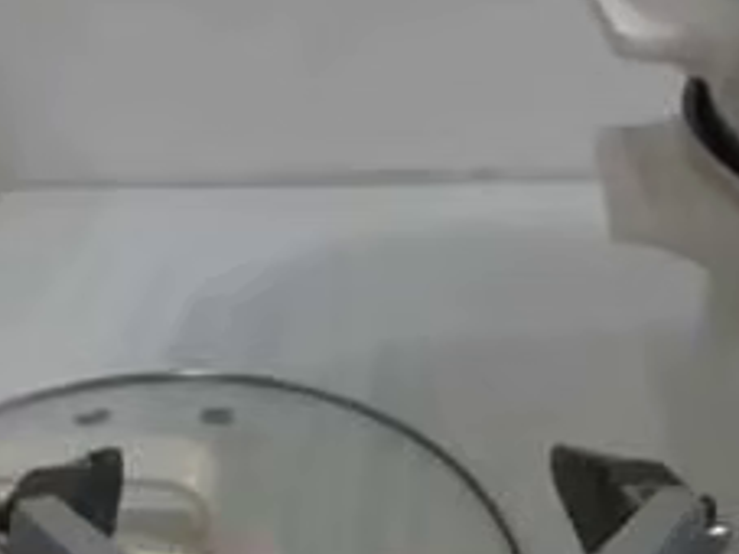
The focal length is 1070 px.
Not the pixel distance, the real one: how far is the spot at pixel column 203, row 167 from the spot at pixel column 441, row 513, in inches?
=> 14.3in
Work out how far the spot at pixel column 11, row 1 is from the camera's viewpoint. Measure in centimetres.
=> 65.5cm
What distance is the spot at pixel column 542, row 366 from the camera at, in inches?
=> 19.7in
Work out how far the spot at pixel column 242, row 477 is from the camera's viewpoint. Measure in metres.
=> 0.426m
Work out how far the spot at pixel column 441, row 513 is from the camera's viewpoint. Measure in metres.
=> 0.404m
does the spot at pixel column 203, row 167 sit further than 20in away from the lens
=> Yep
